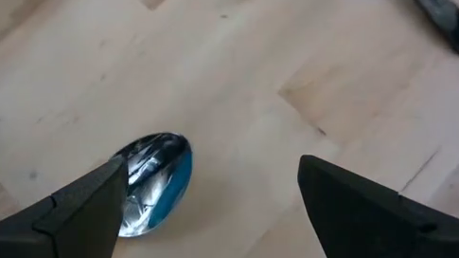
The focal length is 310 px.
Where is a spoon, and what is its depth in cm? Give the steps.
Location: (157, 155)
Edges: (151, 134), (158, 226)
Apparent span = sqrt((158 - 151)**2 + (226 - 134)**2) = 92 px
Real span ~ 4.2 cm
Depth = focal length * real span / apparent span = 310 * 4.2 / 92 = 14.2 cm
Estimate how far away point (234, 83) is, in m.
0.172
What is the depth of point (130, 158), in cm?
14.0
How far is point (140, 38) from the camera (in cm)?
18.2
